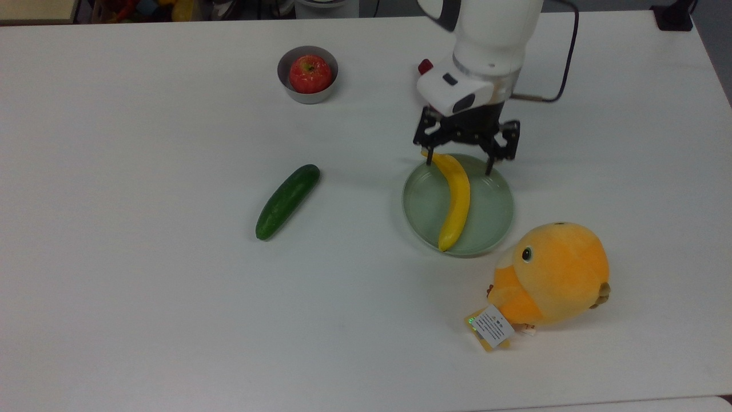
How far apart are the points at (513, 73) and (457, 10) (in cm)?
10.3
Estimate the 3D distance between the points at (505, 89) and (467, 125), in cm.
7.5
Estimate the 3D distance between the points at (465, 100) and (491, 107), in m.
0.059
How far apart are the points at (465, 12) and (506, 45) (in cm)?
6.0
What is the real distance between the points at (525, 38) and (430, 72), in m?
0.119
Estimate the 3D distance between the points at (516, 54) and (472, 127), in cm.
12.1
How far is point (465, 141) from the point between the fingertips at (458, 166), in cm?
6.8
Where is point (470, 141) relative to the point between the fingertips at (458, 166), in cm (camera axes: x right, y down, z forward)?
0.6, -3.1, -6.2
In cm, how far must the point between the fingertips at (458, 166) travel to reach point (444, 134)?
7.0
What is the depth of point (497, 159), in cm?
76.5
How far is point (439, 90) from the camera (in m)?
0.623
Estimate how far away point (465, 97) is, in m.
0.617
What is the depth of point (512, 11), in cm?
54.4
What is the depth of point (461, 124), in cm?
69.6
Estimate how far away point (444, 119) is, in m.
0.729
